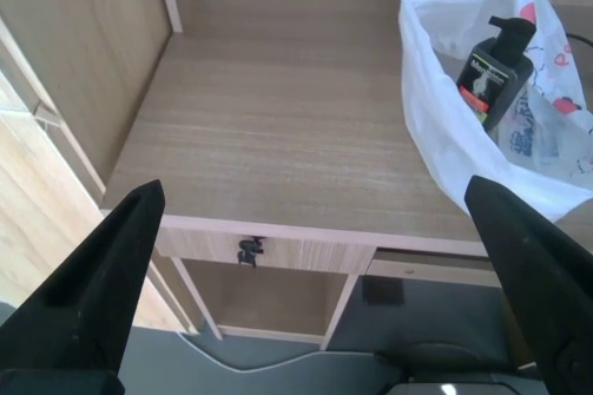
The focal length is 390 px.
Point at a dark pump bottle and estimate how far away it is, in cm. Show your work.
Location: (498, 70)
Edge pixels: (470, 54), (523, 84)
Span in pixels = sqrt((523 - 470)**2 + (84 - 54)**2) = 61 px
Physical span ~ 6.6 cm
Distance = focal length * physical span / span in pixels = 390 * 6.6 / 61 = 42.2 cm
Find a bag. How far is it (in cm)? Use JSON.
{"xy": [548, 158], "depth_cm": 45.2}
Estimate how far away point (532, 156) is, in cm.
46.2
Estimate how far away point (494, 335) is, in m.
1.05
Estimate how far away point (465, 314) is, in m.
1.09
